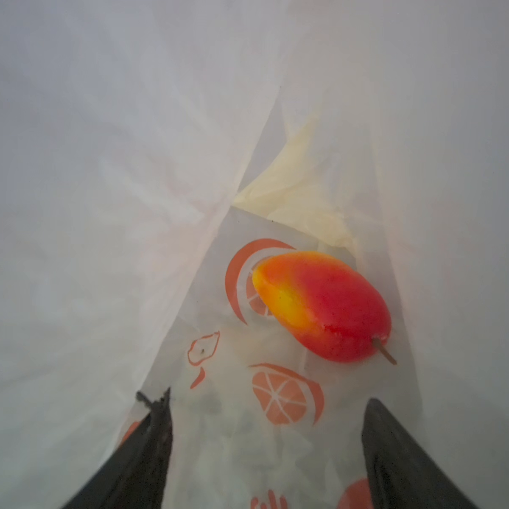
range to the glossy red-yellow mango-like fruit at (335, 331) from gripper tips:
8.0 centimeters
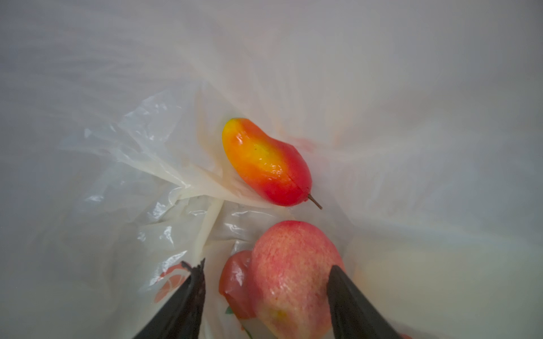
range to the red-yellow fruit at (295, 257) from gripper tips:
1.6 centimeters
